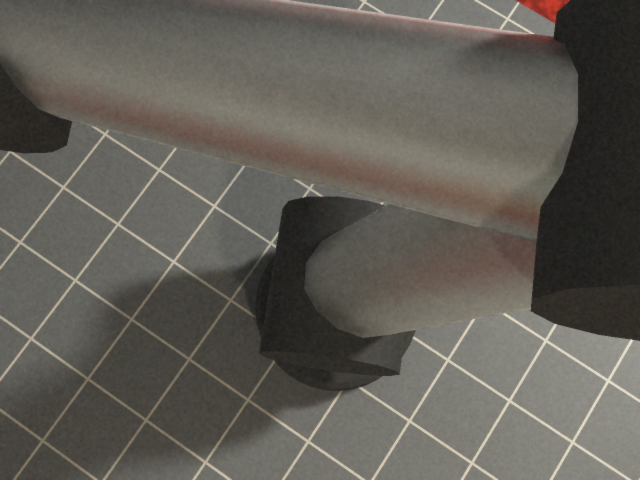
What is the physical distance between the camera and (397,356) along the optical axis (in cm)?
53.0

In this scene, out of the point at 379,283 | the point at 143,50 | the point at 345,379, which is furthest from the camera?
the point at 345,379

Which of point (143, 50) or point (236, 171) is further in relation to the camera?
point (236, 171)

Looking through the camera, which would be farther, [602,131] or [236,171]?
[236,171]

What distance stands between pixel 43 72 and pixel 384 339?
258 mm

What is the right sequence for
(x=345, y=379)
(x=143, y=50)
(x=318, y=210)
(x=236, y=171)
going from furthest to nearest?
(x=236, y=171)
(x=345, y=379)
(x=318, y=210)
(x=143, y=50)

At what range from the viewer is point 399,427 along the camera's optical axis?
633 millimetres

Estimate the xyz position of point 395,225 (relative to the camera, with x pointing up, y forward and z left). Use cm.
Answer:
(0.7, 40.2, -3.7)

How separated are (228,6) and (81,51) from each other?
0.072 m

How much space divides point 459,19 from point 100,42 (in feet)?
1.422

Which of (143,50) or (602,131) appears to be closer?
(602,131)

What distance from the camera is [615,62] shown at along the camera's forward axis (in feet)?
0.823

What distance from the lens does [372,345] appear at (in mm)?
513

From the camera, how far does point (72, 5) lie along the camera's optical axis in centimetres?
36.9

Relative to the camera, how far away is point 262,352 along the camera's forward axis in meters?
0.537

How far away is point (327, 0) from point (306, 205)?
262 millimetres

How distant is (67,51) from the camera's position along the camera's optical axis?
0.366 meters

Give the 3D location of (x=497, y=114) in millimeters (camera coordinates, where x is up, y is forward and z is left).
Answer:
(41, 269, -57)

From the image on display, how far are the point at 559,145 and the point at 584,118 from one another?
0.011 metres

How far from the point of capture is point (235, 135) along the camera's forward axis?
0.330 meters

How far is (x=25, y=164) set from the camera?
68.2 centimetres

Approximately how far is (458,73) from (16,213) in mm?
490

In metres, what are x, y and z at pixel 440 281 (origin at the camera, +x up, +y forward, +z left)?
(-0.018, 0.370, -0.054)
